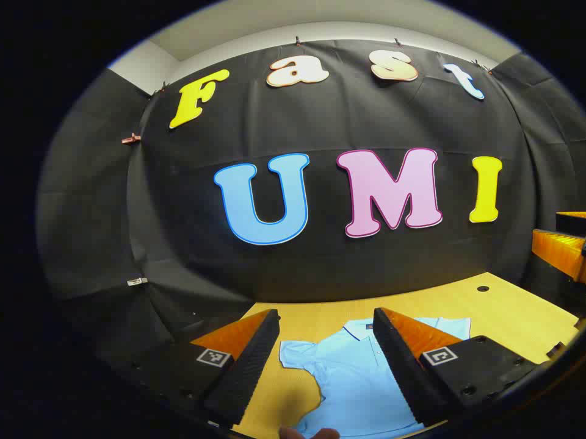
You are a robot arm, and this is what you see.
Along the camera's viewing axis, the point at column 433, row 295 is 0.555 m out.
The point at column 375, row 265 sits 0.641 m from the camera.
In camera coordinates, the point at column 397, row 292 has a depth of 0.647 m.
